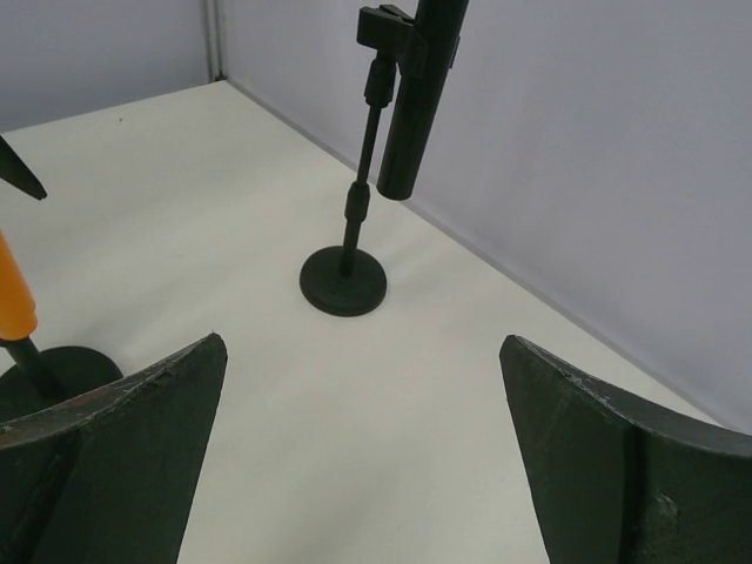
1. Which side of the black microphone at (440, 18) would I tap, left or right as seen in the image, to move it farther from the orange handle?
left
2. Which way should the camera pan to bring the orange handle to the middle of the frame: left or right?
left
3. In an image editor, if I drag the gripper horizontally until it overlaps the black microphone, which direction, left or right, do I drag?
right
